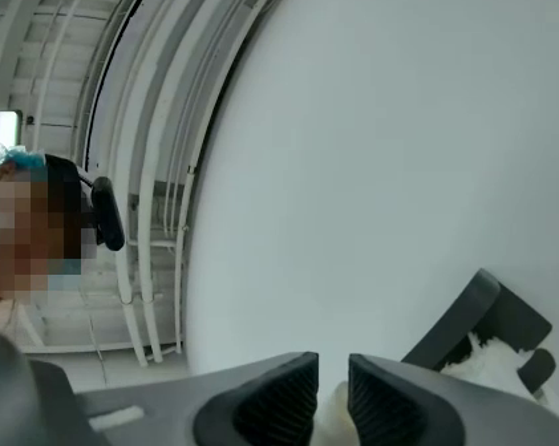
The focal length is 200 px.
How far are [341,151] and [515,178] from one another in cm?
28.4

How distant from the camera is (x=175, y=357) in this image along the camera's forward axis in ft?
6.628

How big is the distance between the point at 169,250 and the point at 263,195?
1.443 m

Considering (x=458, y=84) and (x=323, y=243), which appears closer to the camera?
(x=458, y=84)

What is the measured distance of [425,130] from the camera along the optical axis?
0.748 ft

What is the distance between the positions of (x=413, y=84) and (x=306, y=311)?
1.528 ft

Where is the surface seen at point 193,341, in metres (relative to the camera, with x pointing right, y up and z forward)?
(-0.743, -0.915, 1.462)

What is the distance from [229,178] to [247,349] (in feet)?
2.277

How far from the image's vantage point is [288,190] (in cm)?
49.6

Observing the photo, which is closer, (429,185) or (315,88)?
(429,185)

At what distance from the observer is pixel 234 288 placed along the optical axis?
2.402ft

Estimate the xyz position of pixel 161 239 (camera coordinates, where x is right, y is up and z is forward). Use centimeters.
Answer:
(-94.9, -10.8, 158.4)

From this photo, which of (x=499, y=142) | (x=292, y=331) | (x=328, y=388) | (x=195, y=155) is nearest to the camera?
(x=499, y=142)

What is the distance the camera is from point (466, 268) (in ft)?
0.524

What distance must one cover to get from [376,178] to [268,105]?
1.830 ft

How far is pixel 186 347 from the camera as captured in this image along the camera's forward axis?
72.58 inches

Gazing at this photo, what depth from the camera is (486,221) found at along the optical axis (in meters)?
0.149

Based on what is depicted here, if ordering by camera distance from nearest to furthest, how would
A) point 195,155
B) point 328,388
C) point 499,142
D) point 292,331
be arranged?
1. point 499,142
2. point 328,388
3. point 292,331
4. point 195,155

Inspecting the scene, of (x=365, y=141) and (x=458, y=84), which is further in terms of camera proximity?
(x=365, y=141)

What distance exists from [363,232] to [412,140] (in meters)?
0.162

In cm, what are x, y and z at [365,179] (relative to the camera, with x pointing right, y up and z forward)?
(13.7, 7.4, 30.7)

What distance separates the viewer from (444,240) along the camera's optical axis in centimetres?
19.0

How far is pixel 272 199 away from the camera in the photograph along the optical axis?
55.7 centimetres
